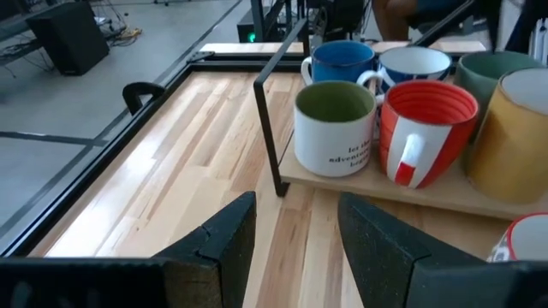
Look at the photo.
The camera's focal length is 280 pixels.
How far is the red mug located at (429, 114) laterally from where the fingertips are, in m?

Approximately 0.164 metres to the right.

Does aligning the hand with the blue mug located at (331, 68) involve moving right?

yes

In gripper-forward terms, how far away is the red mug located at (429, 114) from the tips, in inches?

8.5 inches or so.

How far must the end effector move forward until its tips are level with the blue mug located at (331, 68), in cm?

28.5 centimetres or so.

